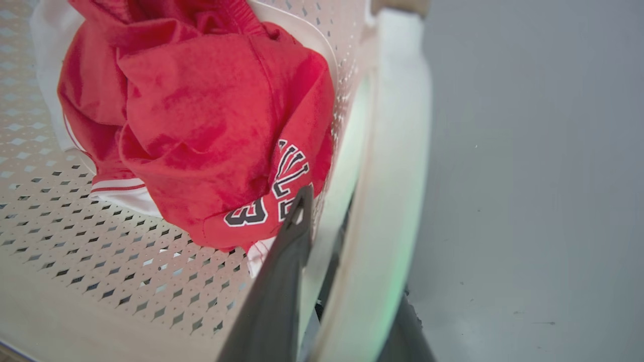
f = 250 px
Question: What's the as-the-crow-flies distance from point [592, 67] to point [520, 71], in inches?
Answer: 3.9

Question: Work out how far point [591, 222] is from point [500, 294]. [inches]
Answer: 6.5

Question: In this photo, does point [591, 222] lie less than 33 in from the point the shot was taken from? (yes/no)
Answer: Yes.

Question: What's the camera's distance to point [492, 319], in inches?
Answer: 13.6

